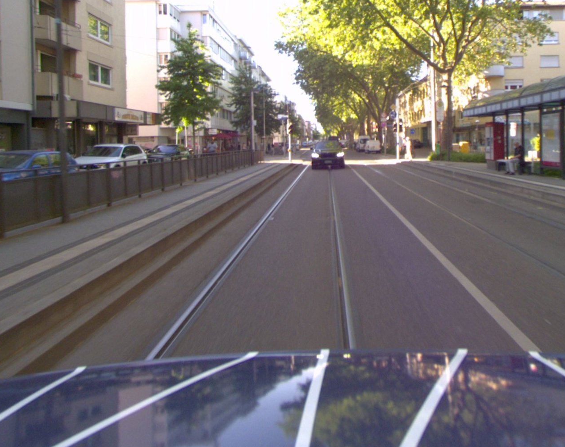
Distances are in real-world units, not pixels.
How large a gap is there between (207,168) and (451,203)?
9.15 metres

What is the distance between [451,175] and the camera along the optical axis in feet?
50.8

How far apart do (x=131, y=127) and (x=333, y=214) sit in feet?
72.1

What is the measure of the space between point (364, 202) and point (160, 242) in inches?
255

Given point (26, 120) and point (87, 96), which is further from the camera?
point (87, 96)

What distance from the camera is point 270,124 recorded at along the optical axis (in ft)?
189

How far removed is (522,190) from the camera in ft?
33.3

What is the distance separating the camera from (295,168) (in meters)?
23.9

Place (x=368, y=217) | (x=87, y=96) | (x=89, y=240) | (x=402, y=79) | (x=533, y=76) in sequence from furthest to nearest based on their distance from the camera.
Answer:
(x=402, y=79)
(x=533, y=76)
(x=87, y=96)
(x=368, y=217)
(x=89, y=240)

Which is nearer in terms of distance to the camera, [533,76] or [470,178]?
[470,178]

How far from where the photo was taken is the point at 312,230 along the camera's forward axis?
25.9 feet

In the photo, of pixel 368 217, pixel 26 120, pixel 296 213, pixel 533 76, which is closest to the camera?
pixel 368 217

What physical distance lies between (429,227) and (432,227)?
0.06 meters

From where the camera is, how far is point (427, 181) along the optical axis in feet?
53.5

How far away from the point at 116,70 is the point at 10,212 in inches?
889

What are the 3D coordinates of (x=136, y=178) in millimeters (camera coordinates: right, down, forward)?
(-3459, -1142, 10245)

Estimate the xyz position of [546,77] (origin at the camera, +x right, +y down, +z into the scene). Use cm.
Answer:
(2986, -1616, 4086)

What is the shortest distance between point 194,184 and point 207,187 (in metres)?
1.26

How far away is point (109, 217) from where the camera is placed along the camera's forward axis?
8.66 m

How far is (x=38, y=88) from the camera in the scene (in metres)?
19.6

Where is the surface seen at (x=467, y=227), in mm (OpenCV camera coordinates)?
(3602, 88, 7677)

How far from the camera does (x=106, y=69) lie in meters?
24.9

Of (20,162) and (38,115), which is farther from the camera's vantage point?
(38,115)
